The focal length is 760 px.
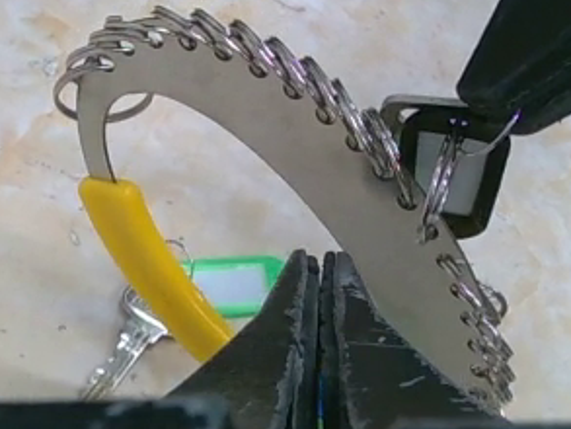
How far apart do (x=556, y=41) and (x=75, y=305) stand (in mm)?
180

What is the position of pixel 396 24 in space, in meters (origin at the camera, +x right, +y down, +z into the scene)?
(0.057, -0.098, 0.384)

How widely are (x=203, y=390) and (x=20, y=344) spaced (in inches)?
6.76

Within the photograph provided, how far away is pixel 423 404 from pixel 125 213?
0.425ft

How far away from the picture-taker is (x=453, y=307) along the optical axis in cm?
15.7

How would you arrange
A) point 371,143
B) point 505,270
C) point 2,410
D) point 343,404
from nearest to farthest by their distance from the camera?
1. point 2,410
2. point 343,404
3. point 371,143
4. point 505,270

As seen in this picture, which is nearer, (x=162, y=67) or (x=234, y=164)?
(x=162, y=67)

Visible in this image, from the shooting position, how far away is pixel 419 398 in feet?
0.27

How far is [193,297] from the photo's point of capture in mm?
207

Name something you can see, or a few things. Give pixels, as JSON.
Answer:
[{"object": "keyring", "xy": [269, 145]}]

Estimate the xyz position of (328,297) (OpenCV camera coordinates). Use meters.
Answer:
(0.007, 0.013, 0.121)

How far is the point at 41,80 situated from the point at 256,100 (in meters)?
0.18

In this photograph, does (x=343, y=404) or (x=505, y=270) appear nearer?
(x=343, y=404)

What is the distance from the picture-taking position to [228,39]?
0.484 ft

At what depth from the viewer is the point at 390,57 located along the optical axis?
1.201 feet

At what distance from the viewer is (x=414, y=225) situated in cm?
15.1

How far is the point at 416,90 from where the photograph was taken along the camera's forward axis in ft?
1.16

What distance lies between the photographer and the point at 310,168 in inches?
6.10
